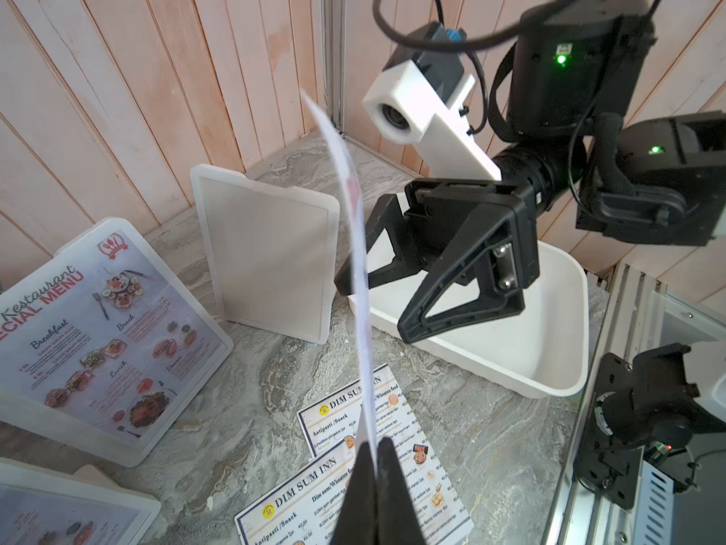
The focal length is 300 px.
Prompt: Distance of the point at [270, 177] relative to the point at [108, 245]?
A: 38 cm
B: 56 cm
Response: A

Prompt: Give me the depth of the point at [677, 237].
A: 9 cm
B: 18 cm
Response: B

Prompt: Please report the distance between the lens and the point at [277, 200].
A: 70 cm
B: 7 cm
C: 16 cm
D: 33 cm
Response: D

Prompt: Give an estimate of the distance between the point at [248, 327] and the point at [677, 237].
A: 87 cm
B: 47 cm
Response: B

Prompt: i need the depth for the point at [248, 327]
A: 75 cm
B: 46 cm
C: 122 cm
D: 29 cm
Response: B

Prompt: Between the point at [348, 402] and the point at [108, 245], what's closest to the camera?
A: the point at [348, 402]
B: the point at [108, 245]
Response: B

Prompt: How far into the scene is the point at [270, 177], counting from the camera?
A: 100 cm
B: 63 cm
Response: B

